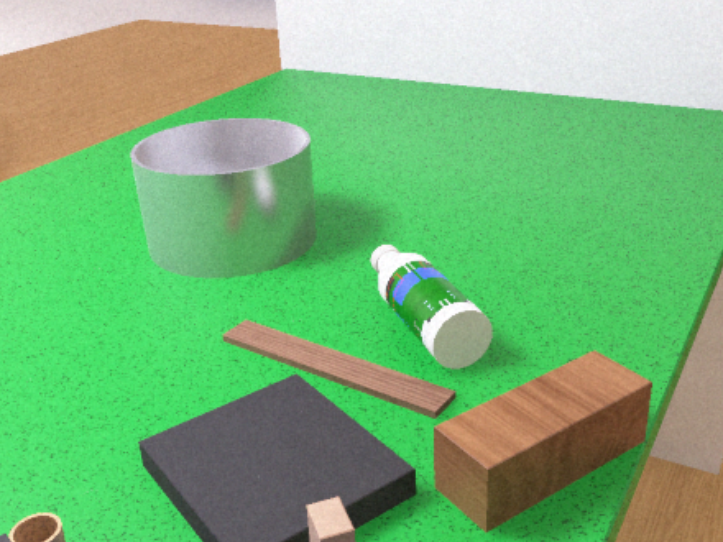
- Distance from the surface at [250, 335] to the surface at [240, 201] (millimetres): 155 millimeters
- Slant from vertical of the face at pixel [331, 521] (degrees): 90 degrees
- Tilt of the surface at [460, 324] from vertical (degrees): 0 degrees
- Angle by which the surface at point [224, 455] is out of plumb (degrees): 90 degrees
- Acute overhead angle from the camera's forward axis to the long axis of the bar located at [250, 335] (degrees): 54 degrees
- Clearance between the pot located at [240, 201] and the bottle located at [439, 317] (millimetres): 106 millimeters
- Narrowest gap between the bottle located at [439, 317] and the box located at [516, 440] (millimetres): 96 millimeters
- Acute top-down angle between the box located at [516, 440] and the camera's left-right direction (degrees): 34 degrees
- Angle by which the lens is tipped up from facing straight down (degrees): 63 degrees
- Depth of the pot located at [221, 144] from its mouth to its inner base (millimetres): 113 millimeters
